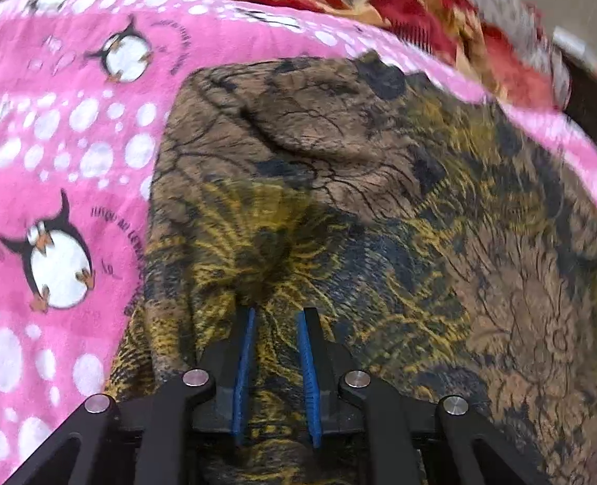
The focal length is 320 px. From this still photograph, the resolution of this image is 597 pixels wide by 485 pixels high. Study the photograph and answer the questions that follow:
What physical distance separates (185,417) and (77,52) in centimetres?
22.2

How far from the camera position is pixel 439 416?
0.209ft

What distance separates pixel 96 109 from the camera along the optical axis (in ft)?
0.476

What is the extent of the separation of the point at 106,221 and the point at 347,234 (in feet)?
0.360

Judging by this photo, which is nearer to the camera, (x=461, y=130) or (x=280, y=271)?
(x=280, y=271)

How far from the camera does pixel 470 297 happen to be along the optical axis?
0.142 metres

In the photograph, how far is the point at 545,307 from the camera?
0.150 meters

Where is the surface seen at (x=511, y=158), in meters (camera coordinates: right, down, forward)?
(0.165, -0.063, 0.203)

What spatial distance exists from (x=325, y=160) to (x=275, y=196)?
0.045 m

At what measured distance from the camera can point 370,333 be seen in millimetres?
127

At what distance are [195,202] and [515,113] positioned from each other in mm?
501

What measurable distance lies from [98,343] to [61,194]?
7.6cm

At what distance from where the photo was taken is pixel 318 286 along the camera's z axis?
0.129 metres

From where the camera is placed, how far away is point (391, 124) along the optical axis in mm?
182

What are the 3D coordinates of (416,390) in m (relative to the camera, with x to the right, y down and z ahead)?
(0.049, 0.060, 0.115)

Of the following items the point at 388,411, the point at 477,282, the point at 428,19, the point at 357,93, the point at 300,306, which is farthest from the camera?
the point at 428,19

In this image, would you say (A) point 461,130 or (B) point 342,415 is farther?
(A) point 461,130

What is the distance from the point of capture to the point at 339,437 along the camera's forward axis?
6.3 cm

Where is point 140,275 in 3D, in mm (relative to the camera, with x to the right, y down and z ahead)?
(-64, 14, 119)

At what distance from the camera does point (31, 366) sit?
8.0 cm

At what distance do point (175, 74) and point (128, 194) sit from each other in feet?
0.261

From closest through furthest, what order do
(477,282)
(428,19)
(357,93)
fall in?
(477,282)
(357,93)
(428,19)
